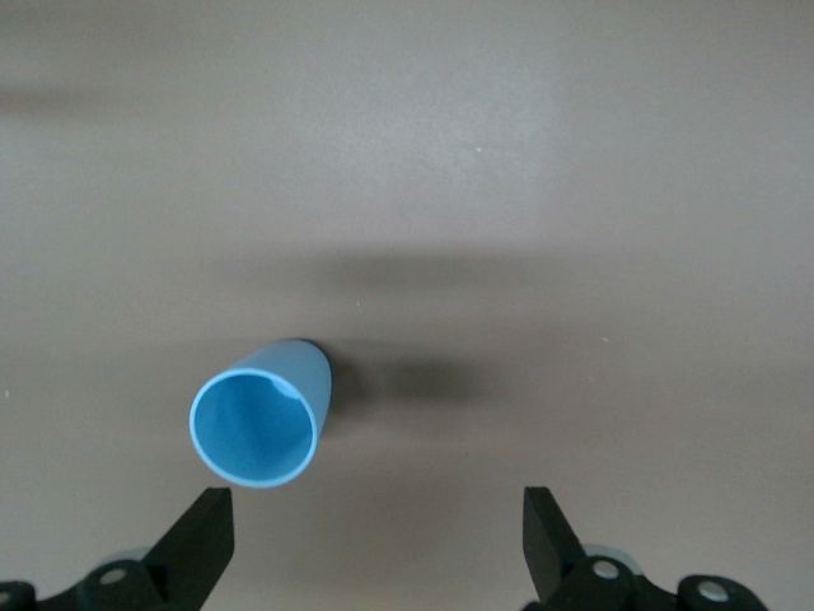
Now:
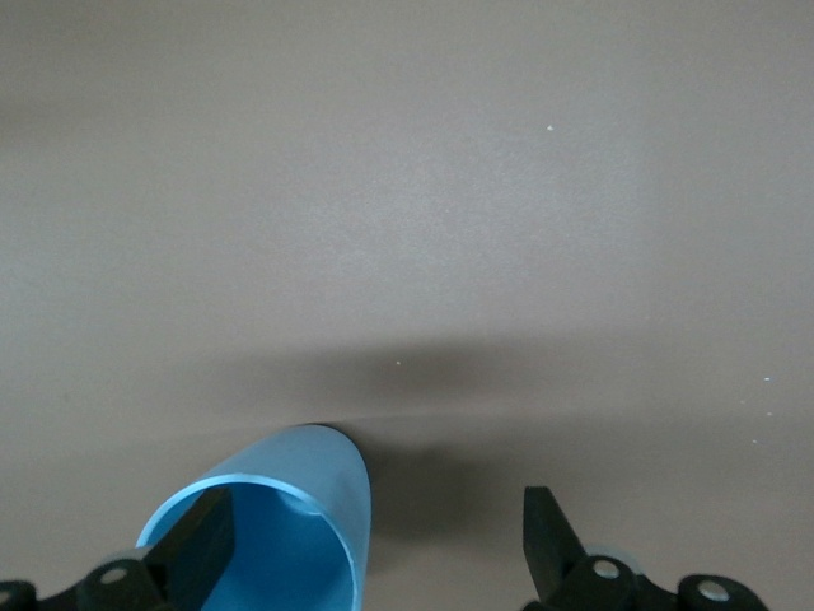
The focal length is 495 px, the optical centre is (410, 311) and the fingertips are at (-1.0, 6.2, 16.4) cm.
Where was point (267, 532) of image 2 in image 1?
[266, 402]
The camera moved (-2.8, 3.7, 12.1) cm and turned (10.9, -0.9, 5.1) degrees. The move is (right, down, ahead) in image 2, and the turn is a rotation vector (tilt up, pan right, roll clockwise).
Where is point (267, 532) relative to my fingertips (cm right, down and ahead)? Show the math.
In image 1: (266, 402)
Lens distortion: small, but there's too little parallax to triangulate reliably
Estimated depth ≈ 24.0 cm
Right of the camera ≈ -7.0 cm
Down from the camera ≈ 10.9 cm
From the fingertips = (right, down, depth) - fingertips = (-7.0, 10.9, 24.0) - (-1.0, 6.2, 16.4) = (-6.0, 4.7, 7.6) cm
Between the fingers? no
